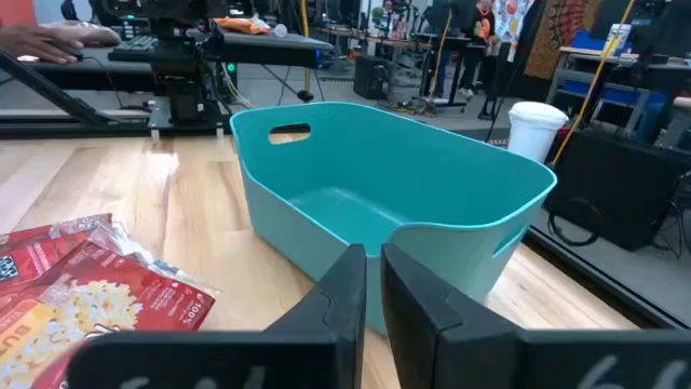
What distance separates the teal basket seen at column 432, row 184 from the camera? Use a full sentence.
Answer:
The teal basket seen at column 432, row 184 is at a depth of 38.3 centimetres.
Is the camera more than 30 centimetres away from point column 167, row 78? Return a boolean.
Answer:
True
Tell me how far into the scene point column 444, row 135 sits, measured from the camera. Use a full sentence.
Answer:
The z-distance from the camera to point column 444, row 135 is 36.0 centimetres.
